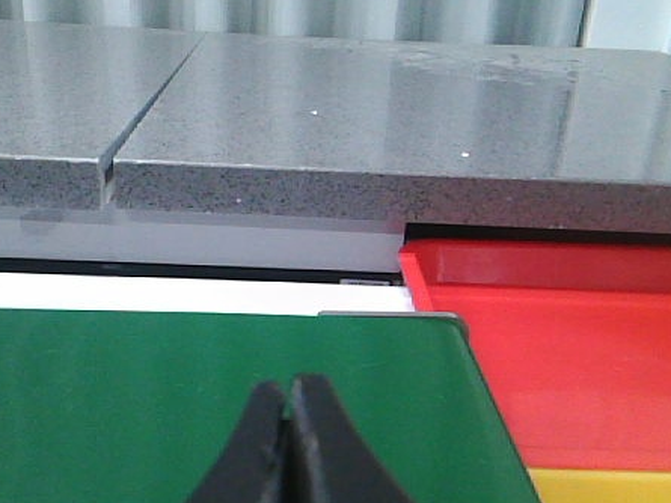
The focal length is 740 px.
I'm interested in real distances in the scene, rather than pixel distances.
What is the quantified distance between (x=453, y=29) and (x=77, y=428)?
949 millimetres

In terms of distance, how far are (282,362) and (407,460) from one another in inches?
3.21

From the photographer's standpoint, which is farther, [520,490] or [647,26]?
[647,26]

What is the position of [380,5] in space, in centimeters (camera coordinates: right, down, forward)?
(6.5, -35.7, 107.8)

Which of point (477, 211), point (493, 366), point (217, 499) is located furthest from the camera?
point (477, 211)

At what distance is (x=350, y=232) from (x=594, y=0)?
2.377ft

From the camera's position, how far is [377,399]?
0.329 m

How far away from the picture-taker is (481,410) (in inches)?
12.87

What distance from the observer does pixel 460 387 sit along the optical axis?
0.341m

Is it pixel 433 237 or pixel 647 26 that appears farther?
pixel 647 26

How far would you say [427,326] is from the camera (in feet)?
1.272

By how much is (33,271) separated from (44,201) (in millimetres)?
73

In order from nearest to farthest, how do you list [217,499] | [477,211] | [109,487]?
[217,499], [109,487], [477,211]

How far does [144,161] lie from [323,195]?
0.131 meters

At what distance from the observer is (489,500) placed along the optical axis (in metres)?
0.279

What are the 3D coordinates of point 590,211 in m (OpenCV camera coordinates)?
(0.182, -0.029, 0.550)

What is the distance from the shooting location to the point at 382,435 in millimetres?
307

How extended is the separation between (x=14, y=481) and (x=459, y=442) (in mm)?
172

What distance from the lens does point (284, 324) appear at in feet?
1.247

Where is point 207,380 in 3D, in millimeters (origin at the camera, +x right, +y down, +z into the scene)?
(-58, 58, 332)

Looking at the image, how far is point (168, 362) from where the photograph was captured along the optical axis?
34.3 centimetres

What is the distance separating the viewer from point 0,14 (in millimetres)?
1094

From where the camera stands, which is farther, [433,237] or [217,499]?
[433,237]
